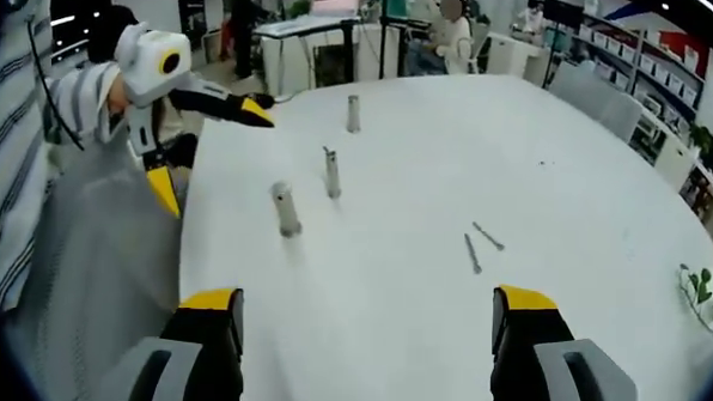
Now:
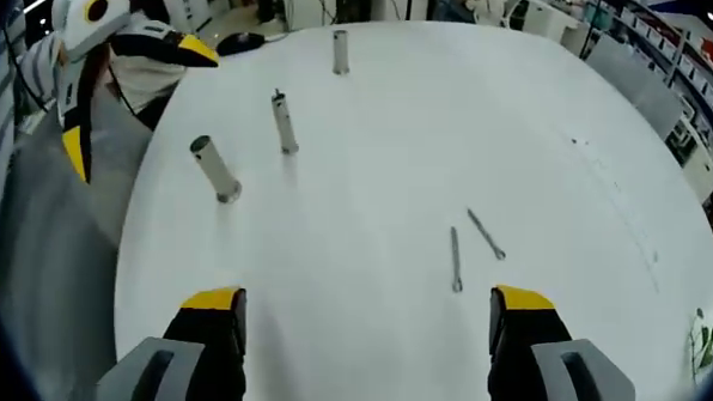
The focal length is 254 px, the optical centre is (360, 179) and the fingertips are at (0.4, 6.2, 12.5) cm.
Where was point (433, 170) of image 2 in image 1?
[444, 199]
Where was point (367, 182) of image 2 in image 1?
[400, 212]
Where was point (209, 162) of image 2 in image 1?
[287, 202]
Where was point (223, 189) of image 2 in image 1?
[289, 225]
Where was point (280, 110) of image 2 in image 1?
[332, 164]
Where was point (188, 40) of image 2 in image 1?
[248, 102]
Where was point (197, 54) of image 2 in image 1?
[257, 116]
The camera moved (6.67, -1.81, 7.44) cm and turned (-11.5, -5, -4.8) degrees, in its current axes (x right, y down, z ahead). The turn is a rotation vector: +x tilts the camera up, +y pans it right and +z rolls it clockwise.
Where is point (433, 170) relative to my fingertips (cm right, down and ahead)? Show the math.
Same point in image 1: (444, 199)
Lens distortion: small
With the camera's turn undone = (444, 199) rotated by (11.5, 5, 4.8) degrees = (470, 156)
Disparity in x = 470 - 433 = 37 px
Pixels from centre = 470 - 360 = 110 px
Depth = (focal length * move right - pixels from centre * move ahead) / disparity = (254 * 6.67 - 110 * 7.44) / 37 = (1694.18 - 818.4) / 37 = 875.78 / 37 = 23.7 cm
Right of the camera ≈ 7.0 cm
Down from the camera ≈ -0.8 cm
Offset = (right, down, depth) - fingertips = (7.0, -0.8, 23.7) - (0.4, 6.2, 12.5) = (6.6, -7.0, 11.2) cm
Between the fingers? no
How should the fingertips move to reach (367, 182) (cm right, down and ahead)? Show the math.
Same point in image 1: (400, 212)
Lens distortion: small
With the camera's turn undone = (400, 212) rotated by (11.5, 5, 4.8) degrees = (422, 165)
Disparity in x = 422 - 367 = 55 px
Pixels from centre = 422 - 360 = 62 px
Depth = (focal length * move right - pixels from centre * move ahead) / disparity = (254 * 6.67 - 62 * 7.44) / 55 = (1694.18 - 461.28) / 55 = 1232.9 / 55 = 22.4 cm
Right of the camera = (x - centre x) * depth / focal length = (367 - 360) * 22.4 / 254 = 0.6 cm
Down from the camera = (y - centre y) * depth / focal length = (182 - 179) * 22.4 / 254 = 0.3 cm
Offset = (right, down, depth) - fingertips = (0.6, 0.3, 22.4) - (0.4, 6.2, 12.5) = (0.2, -5.9, 9.9) cm
Between the fingers? no
